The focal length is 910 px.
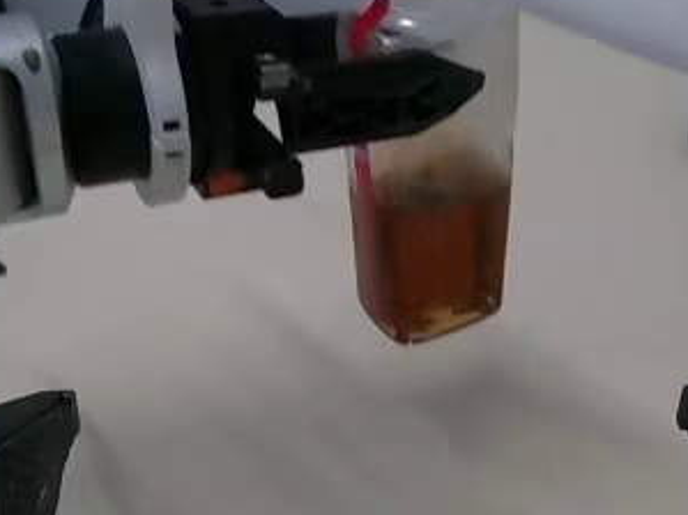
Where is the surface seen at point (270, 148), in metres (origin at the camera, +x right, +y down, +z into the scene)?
(-0.025, -0.036, 0.307)

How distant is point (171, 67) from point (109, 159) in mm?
35

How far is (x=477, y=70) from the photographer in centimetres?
33.2

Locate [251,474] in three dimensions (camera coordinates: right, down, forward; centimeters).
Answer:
(-3.9, 9.3, 38.0)

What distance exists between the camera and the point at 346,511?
36.1 centimetres

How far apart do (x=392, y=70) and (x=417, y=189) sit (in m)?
0.065

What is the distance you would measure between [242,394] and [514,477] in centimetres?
13.1

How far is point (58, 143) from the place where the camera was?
0.915 ft

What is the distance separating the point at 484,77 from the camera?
33.5cm

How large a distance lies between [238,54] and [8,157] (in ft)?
0.258

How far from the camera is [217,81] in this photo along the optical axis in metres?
0.290

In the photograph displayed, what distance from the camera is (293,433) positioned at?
0.402 meters

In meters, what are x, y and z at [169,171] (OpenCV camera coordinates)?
(-0.056, -0.027, 0.292)

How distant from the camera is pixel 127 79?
0.931 ft

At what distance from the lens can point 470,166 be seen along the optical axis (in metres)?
0.363

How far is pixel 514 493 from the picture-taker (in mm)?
370
